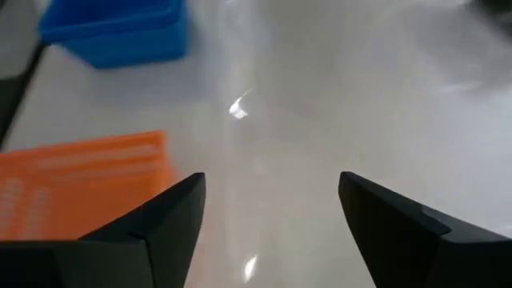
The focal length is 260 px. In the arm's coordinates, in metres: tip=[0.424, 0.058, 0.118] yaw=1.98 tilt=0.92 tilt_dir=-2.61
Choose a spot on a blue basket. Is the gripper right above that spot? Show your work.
Blue basket: pixel (118, 35)
Going straight down, the gripper lands at: (292, 242)
Gap right in the picture ≈ -0.176 m
Gap up in the picture ≈ 0.215 m
Picture right, in the arm's axes = (cos(yaw), sin(yaw)) = (cos(1.98), sin(1.98)) = (-0.398, 0.917)
Picture up, in the arm's axes = (-sin(yaw), cos(yaw)) = (-0.917, -0.398)
Move = gap right × picture right + gap up × picture up = -0.176 × (-0.398, 0.917) + 0.215 × (-0.917, -0.398) = (-0.127, -0.247) m
Goal = tip + move = (0.424, 0.058) + (-0.127, -0.247) = (0.297, -0.189) m
Distance to move = √((-0.127)² + (-0.247)²) = 0.278 m
Lined up (within 0.02 m)? 0.278 ≥ 0.02, so no
